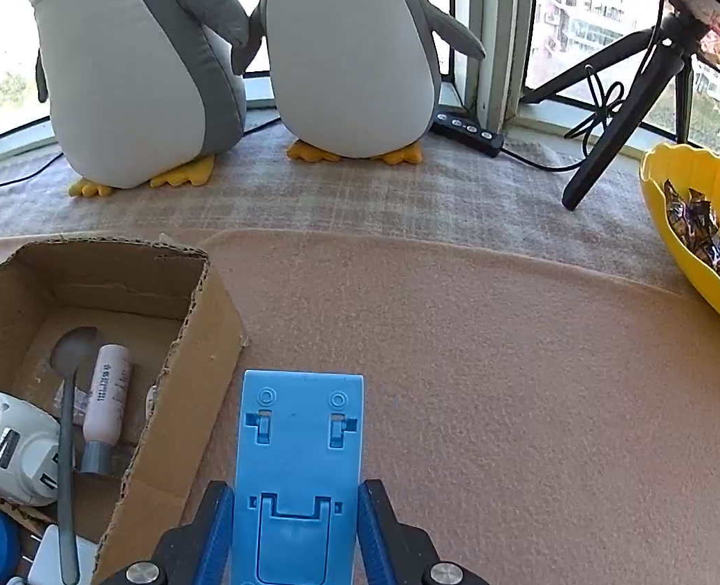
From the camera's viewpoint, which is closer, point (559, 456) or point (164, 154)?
point (559, 456)

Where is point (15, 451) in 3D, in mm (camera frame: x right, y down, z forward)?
(-164, 68, 144)

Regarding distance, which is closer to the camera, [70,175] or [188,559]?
[188,559]

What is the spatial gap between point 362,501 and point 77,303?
0.245m

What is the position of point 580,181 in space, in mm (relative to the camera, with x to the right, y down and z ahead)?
(168, -91, 287)

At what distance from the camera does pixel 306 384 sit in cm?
11.9

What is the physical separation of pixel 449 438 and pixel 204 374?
0.394 feet

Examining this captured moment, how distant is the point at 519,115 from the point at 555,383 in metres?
0.263

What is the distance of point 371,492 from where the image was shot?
0.101m

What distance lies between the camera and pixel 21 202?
14.02 inches

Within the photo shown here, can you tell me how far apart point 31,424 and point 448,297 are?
0.237 meters

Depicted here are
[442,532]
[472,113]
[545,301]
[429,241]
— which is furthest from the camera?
[472,113]

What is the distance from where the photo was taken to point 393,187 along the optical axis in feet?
1.022

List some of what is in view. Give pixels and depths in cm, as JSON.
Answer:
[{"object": "grey spoon", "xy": [67, 456], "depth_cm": 15.4}, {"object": "black tripod", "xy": [615, 131], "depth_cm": 25.5}, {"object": "flat blue plastic phone stand", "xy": [298, 456], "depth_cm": 11.0}, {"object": "pink tube", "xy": [107, 398], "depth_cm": 18.0}, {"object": "cardboard box", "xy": [179, 373], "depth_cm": 15.3}]

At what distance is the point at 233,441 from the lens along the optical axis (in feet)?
0.642

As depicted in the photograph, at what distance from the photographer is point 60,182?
364 millimetres

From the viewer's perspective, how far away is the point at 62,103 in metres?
0.267

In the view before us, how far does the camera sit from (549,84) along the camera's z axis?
1.059 ft
